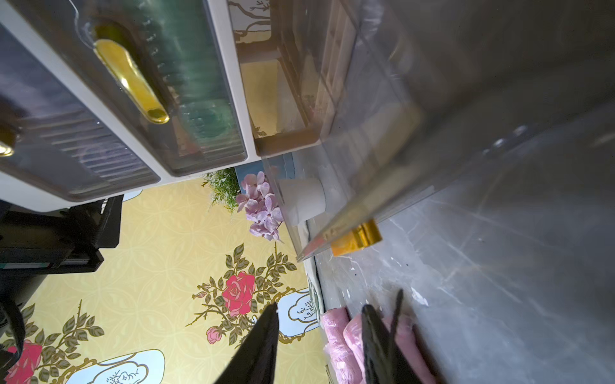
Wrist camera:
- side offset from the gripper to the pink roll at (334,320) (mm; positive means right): +26
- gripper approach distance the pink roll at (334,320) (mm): 134
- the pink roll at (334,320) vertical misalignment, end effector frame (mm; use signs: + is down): +196
